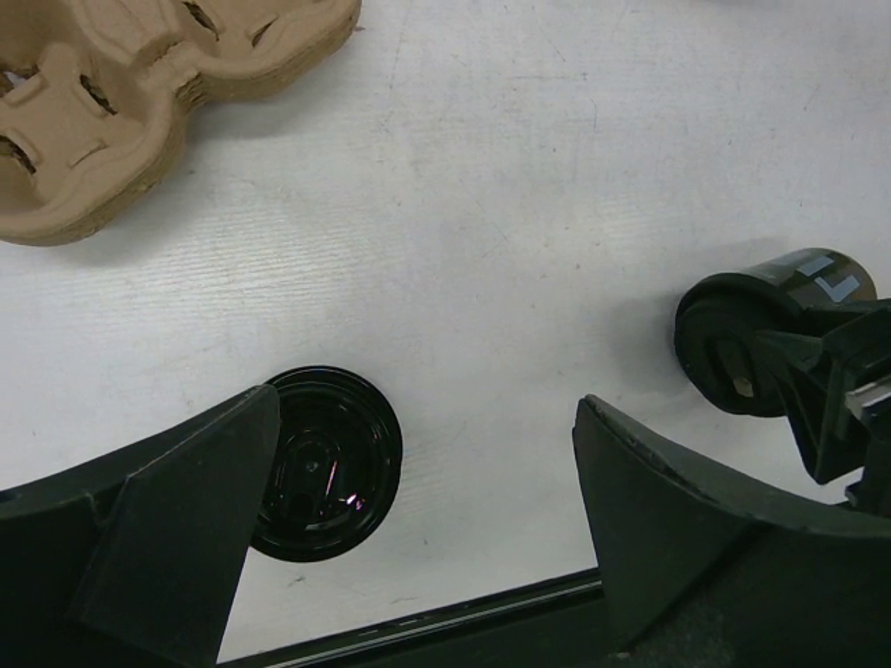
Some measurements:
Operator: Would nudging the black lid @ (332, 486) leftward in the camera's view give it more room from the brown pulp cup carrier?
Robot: no
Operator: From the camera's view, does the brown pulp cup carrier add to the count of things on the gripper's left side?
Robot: yes
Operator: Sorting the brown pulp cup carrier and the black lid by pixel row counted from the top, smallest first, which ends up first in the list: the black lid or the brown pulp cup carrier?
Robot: the brown pulp cup carrier
